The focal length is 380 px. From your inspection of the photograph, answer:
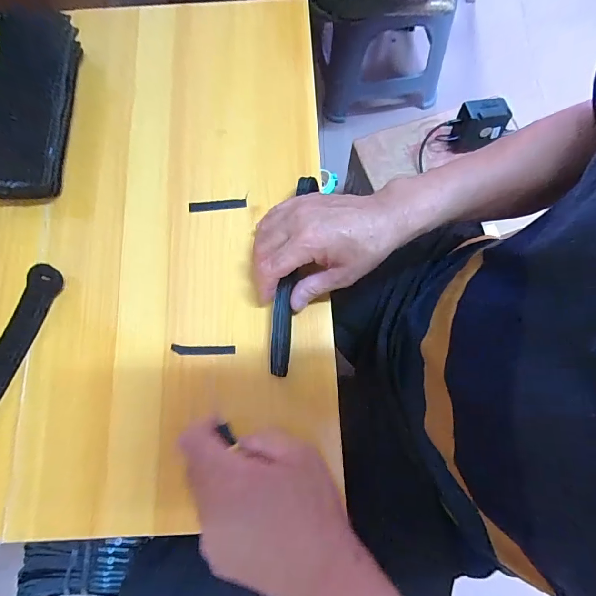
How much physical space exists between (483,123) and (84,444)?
0.762 meters

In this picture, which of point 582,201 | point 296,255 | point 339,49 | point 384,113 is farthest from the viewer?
point 384,113

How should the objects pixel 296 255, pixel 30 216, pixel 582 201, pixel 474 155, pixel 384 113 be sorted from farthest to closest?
pixel 384 113 → pixel 30 216 → pixel 474 155 → pixel 296 255 → pixel 582 201

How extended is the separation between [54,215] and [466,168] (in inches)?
16.55

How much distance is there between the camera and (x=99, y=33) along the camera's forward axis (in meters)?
0.473

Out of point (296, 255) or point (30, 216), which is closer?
point (296, 255)

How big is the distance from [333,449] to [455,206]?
238 millimetres

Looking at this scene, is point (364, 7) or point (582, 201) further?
point (364, 7)

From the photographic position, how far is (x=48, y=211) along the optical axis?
1.349 feet

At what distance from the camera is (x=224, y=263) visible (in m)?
0.391

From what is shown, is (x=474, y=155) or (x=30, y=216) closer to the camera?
(x=474, y=155)

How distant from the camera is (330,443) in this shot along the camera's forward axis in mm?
347

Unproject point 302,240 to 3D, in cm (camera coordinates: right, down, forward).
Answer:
(0.4, -4.7, 31.0)

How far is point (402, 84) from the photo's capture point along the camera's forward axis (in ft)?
3.099

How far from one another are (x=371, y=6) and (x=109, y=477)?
794 millimetres

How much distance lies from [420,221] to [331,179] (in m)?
0.457

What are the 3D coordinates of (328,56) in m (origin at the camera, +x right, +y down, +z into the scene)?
(0.070, -0.558, 0.881)

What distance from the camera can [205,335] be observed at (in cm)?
37.5

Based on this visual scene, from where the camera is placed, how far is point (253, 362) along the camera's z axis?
14.57 inches

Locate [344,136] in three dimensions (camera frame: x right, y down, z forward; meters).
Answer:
(0.127, -0.441, 1.045)

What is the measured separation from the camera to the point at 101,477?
346 millimetres

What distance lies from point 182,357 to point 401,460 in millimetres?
237

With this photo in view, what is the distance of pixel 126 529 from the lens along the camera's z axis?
330 millimetres
